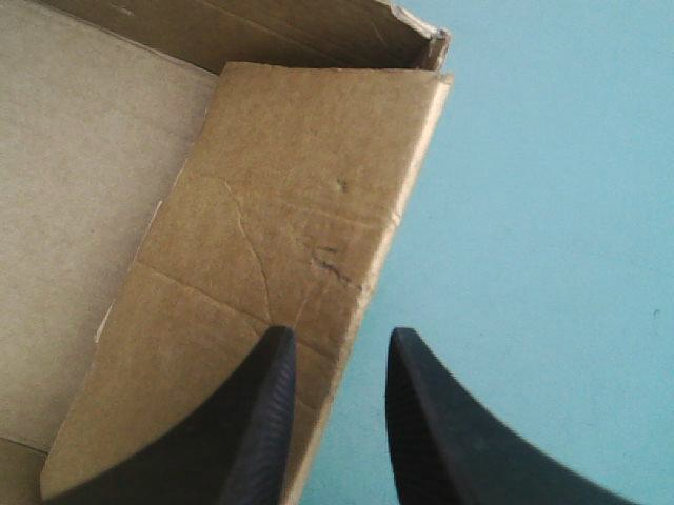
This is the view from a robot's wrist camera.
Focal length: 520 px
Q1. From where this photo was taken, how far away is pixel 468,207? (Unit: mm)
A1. That's 250 millimeters.

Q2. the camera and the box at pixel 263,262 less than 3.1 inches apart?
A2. nope

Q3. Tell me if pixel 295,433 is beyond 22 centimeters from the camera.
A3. nope

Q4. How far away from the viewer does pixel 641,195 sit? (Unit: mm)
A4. 261 millimeters, roughly.

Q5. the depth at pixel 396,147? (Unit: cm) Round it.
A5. Pixel 396,147 sits about 13 centimeters away.

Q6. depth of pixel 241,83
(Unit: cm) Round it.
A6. The camera is 19 centimeters from pixel 241,83.

